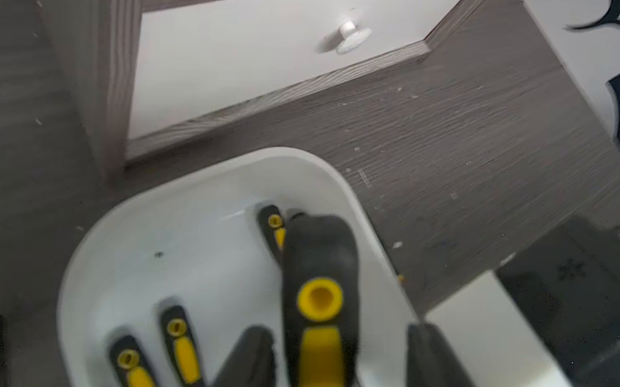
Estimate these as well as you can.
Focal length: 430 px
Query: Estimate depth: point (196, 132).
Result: About 29.3 cm
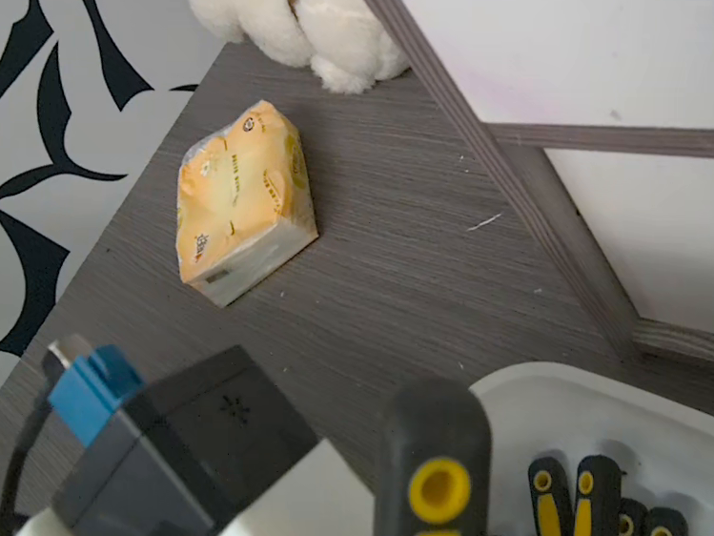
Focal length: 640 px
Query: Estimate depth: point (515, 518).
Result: About 28.3 cm
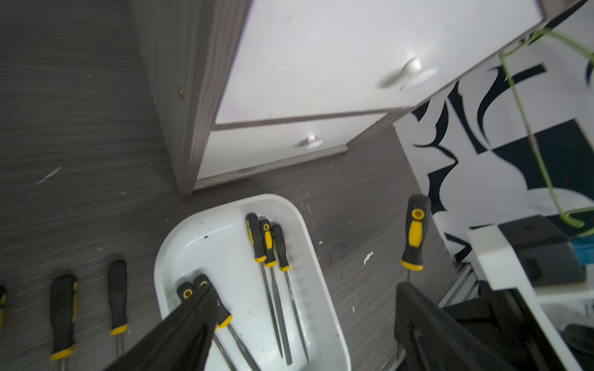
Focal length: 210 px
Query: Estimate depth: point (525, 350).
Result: About 13.7 cm
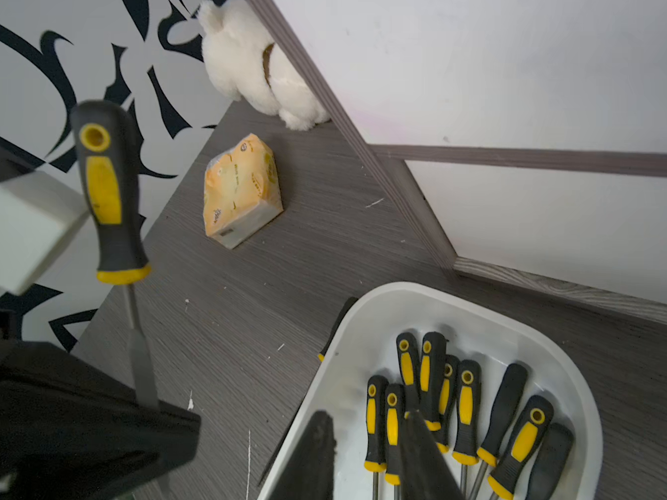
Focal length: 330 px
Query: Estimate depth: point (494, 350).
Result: About 22.8 cm
